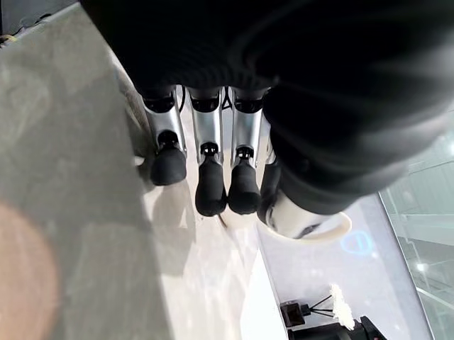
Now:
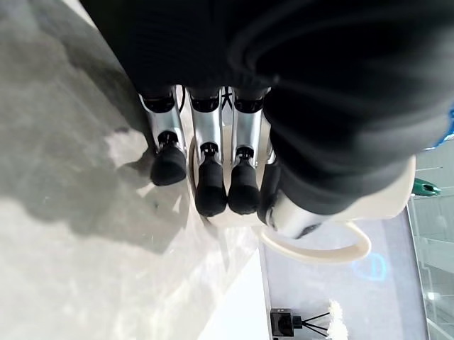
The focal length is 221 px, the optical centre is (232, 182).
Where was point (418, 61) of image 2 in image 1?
on the gripper
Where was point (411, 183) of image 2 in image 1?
hidden
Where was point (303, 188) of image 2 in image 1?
on the gripper
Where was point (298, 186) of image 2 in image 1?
on the gripper
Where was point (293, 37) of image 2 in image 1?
on the gripper
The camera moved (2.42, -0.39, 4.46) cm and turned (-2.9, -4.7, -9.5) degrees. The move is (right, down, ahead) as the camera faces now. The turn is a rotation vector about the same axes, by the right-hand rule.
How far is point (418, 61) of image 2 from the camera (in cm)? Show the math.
Same point in image 1: it moves with the camera, so can't triangulate
Depth: about 4.2 cm
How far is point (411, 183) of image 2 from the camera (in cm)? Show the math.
Same point in image 1: hidden, so can't triangulate
Depth: about 14.8 cm
